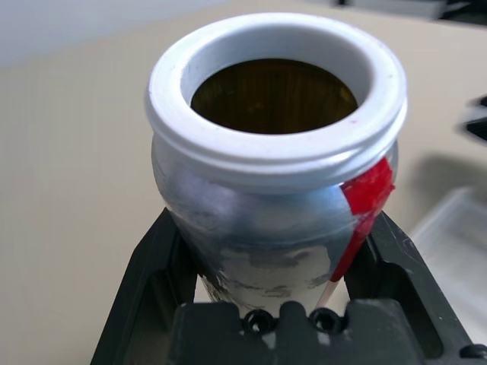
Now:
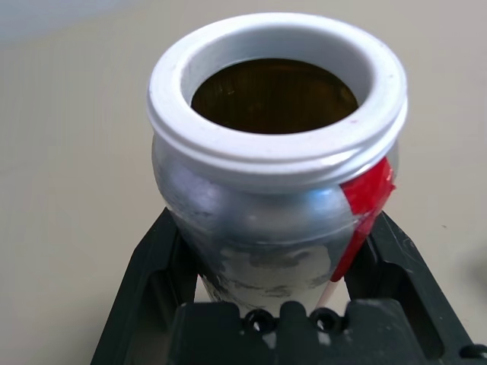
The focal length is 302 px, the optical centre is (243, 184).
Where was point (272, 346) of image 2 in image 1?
on the gripper
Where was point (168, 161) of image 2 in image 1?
on the gripper
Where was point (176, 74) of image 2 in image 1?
on the gripper
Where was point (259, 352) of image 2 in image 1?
on the gripper
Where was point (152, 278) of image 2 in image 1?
on the gripper
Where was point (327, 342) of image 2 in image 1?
on the gripper
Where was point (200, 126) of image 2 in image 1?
on the gripper
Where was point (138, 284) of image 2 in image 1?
on the gripper
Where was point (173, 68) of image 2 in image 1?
on the gripper
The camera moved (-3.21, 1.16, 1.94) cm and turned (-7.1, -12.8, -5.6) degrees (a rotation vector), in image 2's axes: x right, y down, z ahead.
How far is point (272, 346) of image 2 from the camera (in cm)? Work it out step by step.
Match in image 1: it moves with the camera, so can't triangulate
Depth ≈ 5.5 cm
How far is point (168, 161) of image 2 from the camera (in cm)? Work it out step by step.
Match in image 1: it moves with the camera, so can't triangulate
Depth ≈ 6.5 cm
